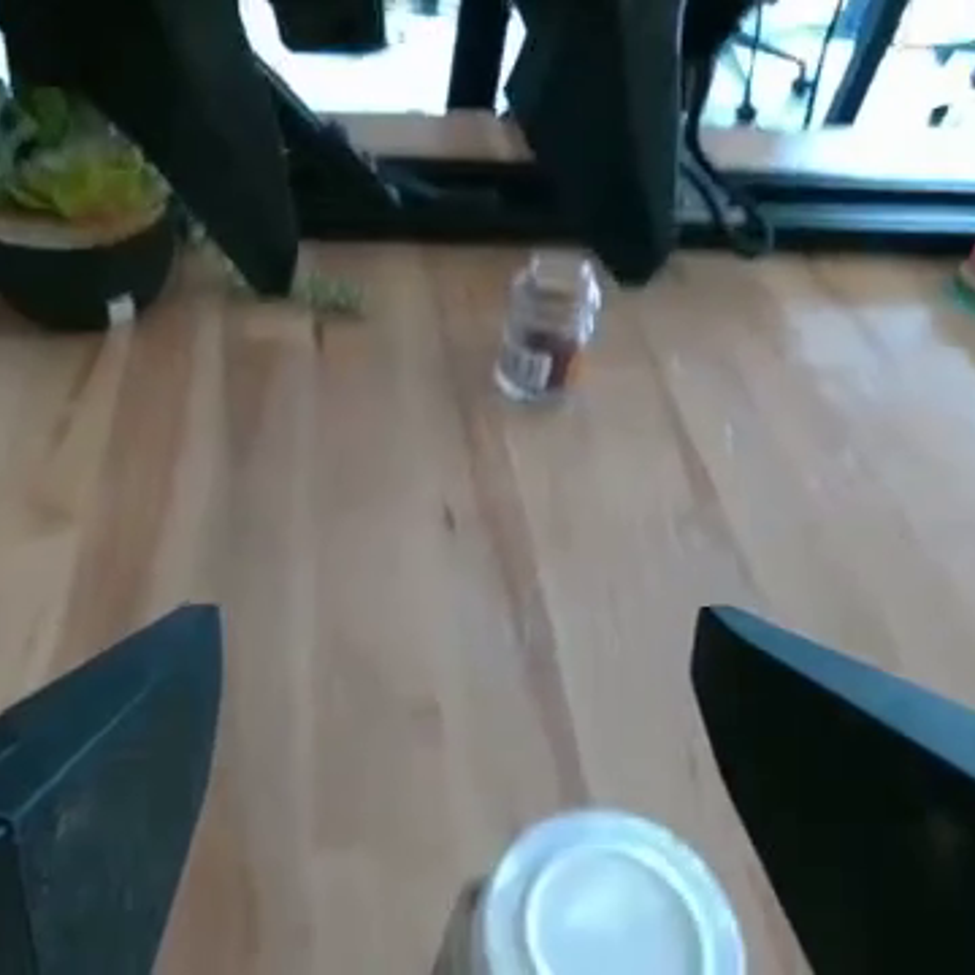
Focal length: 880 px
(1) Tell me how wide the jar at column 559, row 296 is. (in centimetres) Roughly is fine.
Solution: 4 centimetres
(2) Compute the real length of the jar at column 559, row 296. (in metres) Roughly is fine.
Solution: 0.07 metres
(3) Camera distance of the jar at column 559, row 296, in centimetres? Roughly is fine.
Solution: 39 centimetres
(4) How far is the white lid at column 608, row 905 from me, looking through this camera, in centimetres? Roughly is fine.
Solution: 15 centimetres
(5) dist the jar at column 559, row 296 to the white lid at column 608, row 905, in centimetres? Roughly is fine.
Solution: 29 centimetres
